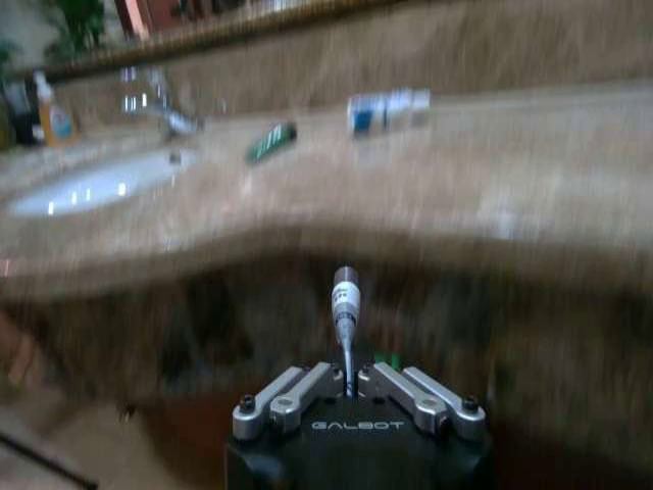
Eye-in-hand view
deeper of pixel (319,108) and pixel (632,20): Pixel (319,108)
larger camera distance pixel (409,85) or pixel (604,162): Pixel (409,85)
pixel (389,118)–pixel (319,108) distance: 0.239 m
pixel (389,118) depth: 0.551 m
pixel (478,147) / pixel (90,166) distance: 0.891 m
